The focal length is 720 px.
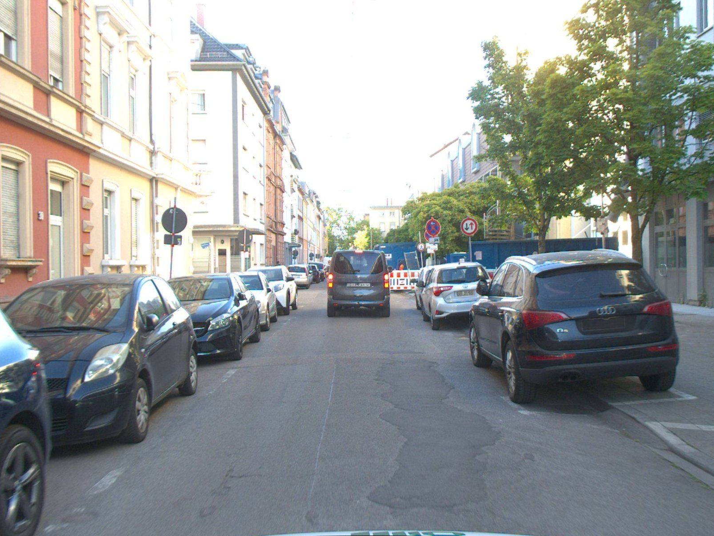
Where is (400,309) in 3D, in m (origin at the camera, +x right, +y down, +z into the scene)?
(1.49, 1.35, 24.33)

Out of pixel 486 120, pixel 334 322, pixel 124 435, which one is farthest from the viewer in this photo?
pixel 486 120

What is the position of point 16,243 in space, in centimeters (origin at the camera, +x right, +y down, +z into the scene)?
(-668, -45, 1428)

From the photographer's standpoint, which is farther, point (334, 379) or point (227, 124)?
point (227, 124)

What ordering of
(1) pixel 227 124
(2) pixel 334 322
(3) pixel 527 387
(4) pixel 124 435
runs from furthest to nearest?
(1) pixel 227 124 > (2) pixel 334 322 > (3) pixel 527 387 > (4) pixel 124 435

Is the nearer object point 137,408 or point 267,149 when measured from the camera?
point 137,408

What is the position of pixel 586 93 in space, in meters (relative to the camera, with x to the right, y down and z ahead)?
(4.68, -3.40, 14.59)

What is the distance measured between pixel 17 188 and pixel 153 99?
32.2 feet

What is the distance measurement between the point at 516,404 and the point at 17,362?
225 inches

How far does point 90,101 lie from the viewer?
698 inches

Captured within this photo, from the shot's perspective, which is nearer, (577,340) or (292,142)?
(577,340)

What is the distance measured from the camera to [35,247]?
48.1 feet

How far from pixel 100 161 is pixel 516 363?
13.7m

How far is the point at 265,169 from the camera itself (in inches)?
2153

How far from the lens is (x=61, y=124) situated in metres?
16.0

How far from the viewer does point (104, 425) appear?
621 centimetres

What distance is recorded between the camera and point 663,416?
23.4 ft

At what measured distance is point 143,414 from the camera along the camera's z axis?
6.68 meters

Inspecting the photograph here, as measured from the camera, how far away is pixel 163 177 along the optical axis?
23325mm

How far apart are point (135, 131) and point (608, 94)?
47.2 feet

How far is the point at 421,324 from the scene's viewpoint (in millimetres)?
18752

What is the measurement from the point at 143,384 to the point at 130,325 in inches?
23.0

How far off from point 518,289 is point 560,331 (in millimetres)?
1004
